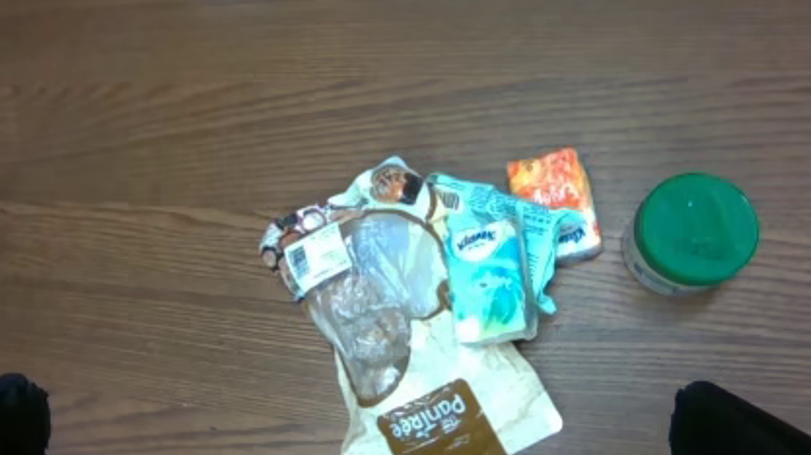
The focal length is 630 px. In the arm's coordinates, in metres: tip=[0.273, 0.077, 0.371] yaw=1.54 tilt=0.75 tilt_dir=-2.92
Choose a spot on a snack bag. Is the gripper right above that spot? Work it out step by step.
Snack bag: pixel (444, 397)
Going straight down, the gripper lands at: (494, 377)
Error right in the image ≈ -0.033 m
Error up in the image ≈ -0.013 m
Image right, in the arm's axes = (cos(yaw), sin(yaw)) = (cos(1.54), sin(1.54)) = (0.031, 1.000)
Image up, in the arm's axes = (-sin(yaw), cos(yaw)) = (-1.000, 0.031)
Move = error right * image right + error up * image up = -0.033 * (0.031, 1.000) + (-0.013) * (-1.000, 0.031) = (0.012, -0.033) m
New position = tip + move = (0.273, 0.077) + (0.012, -0.033) = (0.285, 0.044) m
Length of the move = sqrt(0.012^2 + (-0.033)^2) = 0.035 m
Lined up (within 0.02 m)? 0.035 >= 0.02, so no
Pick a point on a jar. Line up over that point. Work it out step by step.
Jar: pixel (691, 240)
Going straight down, the gripper lands at: (494, 377)
Error right in the image ≈ 0.121 m
Error up in the image ≈ 0.078 m
Image right, in the arm's axes = (cos(yaw), sin(yaw)) = (cos(1.54), sin(1.54)) = (0.031, 1.000)
Image up, in the arm's axes = (-sin(yaw), cos(yaw)) = (-1.000, 0.031)
Move = error right * image right + error up * image up = 0.121 * (0.031, 1.000) + 0.078 * (-1.000, 0.031) = (-0.074, 0.123) m
New position = tip + move = (0.273, 0.077) + (-0.074, 0.123) = (0.199, 0.200) m
Length of the move = sqrt((-0.074)^2 + 0.123^2) = 0.144 m
Lined up before the move (within 0.02 m)? 0.144 >= 0.02, so no
